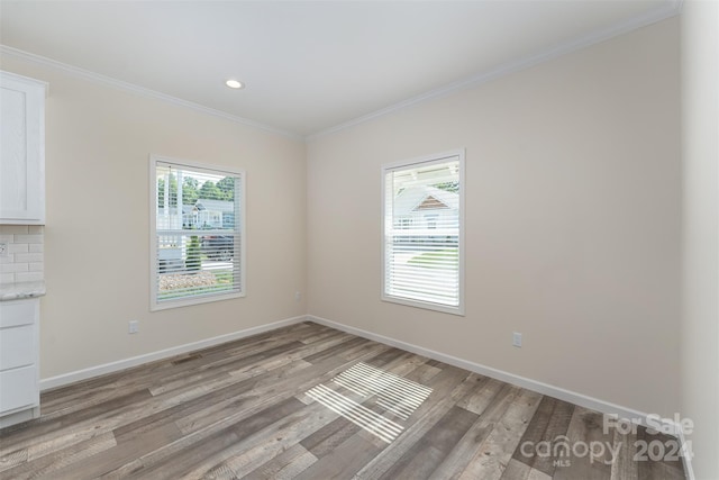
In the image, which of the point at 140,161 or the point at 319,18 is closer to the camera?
the point at 319,18

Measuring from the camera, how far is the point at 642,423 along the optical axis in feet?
6.86

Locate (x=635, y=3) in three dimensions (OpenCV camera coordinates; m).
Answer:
(1.81, -1.55, 1.96)

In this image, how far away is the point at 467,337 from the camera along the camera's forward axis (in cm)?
299

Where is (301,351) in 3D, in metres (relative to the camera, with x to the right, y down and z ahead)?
(-0.67, 1.30, 3.49)

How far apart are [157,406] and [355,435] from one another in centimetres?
159

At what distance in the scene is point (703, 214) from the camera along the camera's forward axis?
4.67ft

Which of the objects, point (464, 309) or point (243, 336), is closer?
point (464, 309)

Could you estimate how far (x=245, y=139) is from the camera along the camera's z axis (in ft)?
12.9

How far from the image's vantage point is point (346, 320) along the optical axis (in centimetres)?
416

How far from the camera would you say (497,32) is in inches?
88.5

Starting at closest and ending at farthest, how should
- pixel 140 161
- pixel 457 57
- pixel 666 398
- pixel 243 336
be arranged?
pixel 666 398
pixel 457 57
pixel 140 161
pixel 243 336

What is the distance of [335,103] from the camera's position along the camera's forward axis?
349cm

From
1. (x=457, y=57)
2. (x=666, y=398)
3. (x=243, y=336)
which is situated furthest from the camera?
(x=243, y=336)

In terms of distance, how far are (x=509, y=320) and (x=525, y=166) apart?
1378 millimetres

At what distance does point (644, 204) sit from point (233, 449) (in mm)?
3206

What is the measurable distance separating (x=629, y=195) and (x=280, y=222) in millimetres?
3807

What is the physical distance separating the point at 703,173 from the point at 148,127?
432 centimetres

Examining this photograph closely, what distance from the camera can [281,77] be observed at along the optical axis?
288 cm

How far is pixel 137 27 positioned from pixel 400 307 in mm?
3446

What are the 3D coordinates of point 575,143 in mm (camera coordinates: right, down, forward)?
(1707, -763, 2363)

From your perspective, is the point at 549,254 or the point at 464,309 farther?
the point at 464,309

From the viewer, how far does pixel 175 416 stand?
2.23 metres
